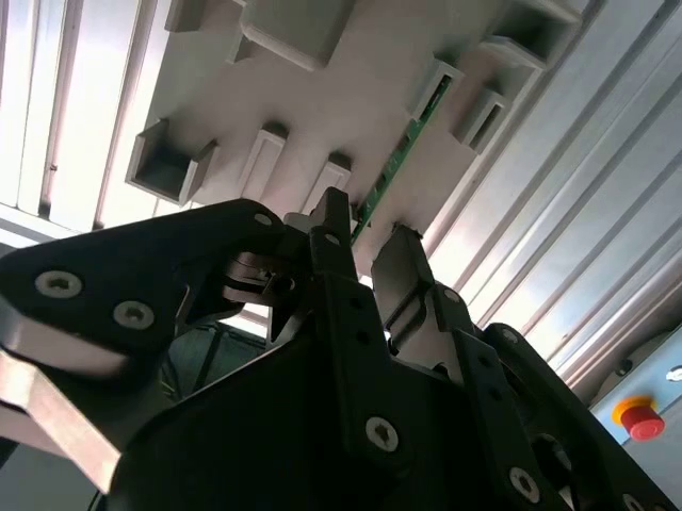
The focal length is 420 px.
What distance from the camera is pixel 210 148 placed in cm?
27.5

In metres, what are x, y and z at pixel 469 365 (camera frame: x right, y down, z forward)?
(0.028, 0.025, 0.092)

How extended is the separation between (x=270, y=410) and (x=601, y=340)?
39.5 cm

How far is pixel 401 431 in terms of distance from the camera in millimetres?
68

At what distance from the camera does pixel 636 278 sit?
1.118 feet

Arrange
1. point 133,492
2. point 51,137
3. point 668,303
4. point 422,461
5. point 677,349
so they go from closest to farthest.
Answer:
point 133,492
point 422,461
point 51,137
point 677,349
point 668,303

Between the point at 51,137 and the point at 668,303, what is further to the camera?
the point at 668,303

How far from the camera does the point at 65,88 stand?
27.2 cm

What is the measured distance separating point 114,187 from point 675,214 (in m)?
0.416

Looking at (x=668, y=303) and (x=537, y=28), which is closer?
(x=537, y=28)

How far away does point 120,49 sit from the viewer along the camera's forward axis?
0.260 m

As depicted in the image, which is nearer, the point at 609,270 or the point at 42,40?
the point at 42,40

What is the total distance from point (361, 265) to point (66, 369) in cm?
26.7

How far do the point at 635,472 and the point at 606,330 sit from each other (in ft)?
1.081

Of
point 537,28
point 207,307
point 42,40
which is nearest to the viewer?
point 207,307

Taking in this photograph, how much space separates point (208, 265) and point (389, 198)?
8.66 inches

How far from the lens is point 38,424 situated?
7.5cm

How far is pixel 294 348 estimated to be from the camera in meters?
0.083

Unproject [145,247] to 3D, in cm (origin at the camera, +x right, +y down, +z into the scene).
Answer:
(-4.0, -0.1, 8.6)

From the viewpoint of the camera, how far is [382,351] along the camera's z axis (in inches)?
3.29

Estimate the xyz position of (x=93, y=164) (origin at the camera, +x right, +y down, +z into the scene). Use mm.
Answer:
(-175, -62, 297)

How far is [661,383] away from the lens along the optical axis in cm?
34.6

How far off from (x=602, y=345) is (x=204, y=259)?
399mm
